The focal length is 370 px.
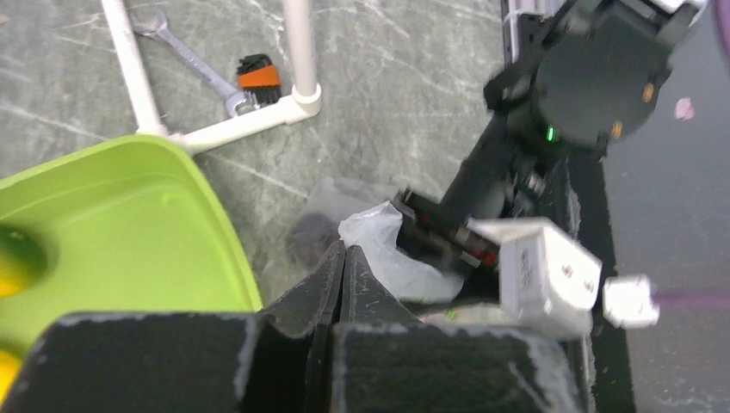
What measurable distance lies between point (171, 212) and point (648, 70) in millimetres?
448

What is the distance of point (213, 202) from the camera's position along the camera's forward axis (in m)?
0.362

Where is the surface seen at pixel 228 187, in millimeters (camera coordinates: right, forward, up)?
(-163, 447, 26)

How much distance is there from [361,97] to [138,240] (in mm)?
321

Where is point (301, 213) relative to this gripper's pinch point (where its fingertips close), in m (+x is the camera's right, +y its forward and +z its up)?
(-0.068, 0.297, 0.011)

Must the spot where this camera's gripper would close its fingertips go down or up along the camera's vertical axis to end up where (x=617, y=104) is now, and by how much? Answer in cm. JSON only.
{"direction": "up", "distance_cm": 6.8}

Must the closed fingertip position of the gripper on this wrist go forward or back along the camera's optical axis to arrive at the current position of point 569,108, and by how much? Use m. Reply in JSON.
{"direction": "forward", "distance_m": 0.027}

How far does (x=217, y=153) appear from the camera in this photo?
0.456m

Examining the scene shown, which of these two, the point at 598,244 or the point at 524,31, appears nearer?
the point at 598,244

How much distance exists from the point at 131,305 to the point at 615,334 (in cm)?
55.7

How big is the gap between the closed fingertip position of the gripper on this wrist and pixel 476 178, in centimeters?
12.5

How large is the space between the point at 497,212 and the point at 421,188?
237 mm

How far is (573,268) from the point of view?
0.550ft

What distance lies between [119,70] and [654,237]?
0.722m

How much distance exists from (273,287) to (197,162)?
0.589 ft

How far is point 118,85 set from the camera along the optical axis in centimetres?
46.7

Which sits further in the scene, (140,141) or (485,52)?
(485,52)

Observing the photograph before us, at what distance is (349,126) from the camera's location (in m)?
0.481

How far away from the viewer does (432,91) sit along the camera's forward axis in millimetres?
503

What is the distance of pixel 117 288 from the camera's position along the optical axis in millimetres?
405

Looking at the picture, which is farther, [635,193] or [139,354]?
[635,193]

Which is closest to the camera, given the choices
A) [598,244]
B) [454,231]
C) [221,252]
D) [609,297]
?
[609,297]

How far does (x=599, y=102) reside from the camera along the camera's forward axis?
0.580 ft

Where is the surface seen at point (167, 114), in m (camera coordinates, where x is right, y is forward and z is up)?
(-0.247, 0.463, 0.119)

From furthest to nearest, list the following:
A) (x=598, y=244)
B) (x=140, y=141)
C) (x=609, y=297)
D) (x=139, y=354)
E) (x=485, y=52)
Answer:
(x=485, y=52) > (x=598, y=244) > (x=140, y=141) > (x=609, y=297) > (x=139, y=354)

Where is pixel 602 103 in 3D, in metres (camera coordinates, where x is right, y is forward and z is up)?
(0.114, 0.177, 0.051)

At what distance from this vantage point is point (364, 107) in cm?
48.9
